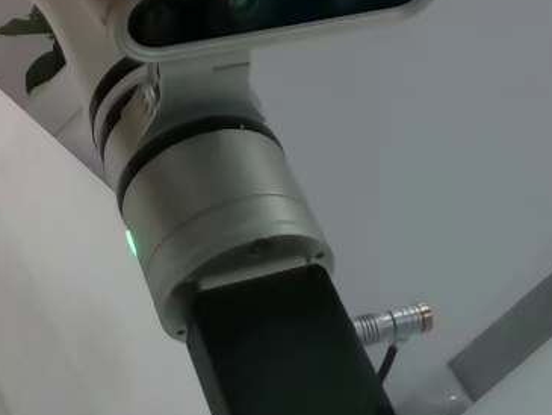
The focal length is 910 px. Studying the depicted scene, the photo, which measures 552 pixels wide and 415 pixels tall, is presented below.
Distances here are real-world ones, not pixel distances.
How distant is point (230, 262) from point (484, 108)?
0.61 meters

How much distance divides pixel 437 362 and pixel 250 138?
0.69m

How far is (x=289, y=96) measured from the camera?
818mm

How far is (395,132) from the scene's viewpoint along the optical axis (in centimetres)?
83.8

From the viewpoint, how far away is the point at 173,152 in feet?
0.93

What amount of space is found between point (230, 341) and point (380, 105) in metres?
0.59

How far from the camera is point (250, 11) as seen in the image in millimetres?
224

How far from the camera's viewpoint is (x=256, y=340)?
10.23 inches

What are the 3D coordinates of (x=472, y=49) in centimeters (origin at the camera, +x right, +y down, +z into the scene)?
(17.3, -13.8, 81.5)

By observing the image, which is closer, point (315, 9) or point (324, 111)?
point (315, 9)

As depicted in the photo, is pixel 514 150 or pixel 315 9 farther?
pixel 514 150

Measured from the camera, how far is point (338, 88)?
2.687 ft

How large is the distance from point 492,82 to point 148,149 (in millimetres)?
594

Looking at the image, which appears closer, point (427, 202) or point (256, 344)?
point (256, 344)

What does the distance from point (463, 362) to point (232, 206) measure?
713mm

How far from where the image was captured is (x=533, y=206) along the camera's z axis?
2.870 feet

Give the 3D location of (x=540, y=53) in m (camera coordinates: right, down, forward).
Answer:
(0.234, -0.135, 0.821)

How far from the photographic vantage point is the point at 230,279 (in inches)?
10.73

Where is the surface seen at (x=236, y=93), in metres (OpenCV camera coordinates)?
(-0.012, -0.036, 0.293)

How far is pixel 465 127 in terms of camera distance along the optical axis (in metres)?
0.84

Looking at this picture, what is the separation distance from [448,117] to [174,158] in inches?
23.22
